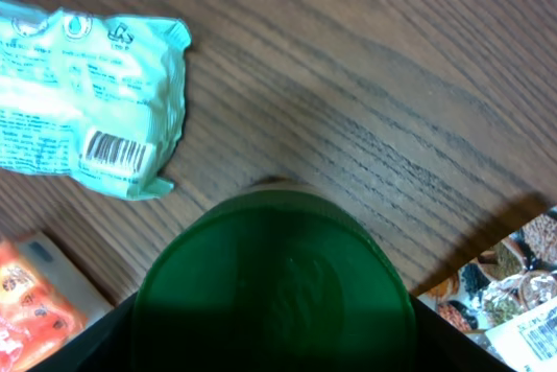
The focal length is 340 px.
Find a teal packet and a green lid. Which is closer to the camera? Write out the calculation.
Teal packet: pixel (69, 76), depth ~ 13.1 cm
Green lid: pixel (272, 297), depth ~ 7.0 cm
Depths: 7.0 < 13.1
Closer to the camera: green lid
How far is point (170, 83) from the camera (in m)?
0.139
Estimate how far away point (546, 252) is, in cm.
12.8
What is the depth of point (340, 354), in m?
0.071
